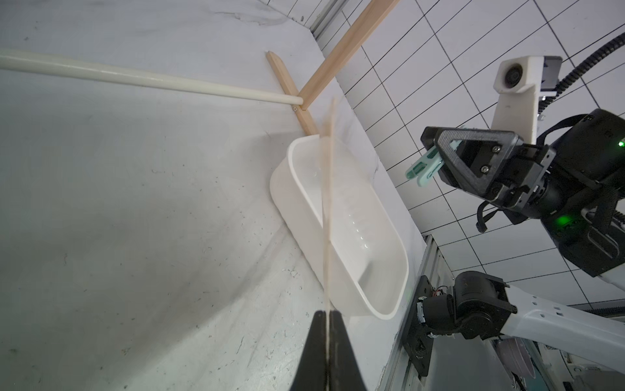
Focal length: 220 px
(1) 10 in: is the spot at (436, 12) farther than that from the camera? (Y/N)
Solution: Y
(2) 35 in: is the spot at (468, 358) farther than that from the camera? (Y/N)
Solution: N
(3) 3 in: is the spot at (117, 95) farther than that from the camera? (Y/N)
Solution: Y
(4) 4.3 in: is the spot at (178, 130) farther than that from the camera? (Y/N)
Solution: Y
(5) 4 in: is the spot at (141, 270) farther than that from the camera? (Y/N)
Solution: Y
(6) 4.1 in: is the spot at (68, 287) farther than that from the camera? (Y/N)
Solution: Y
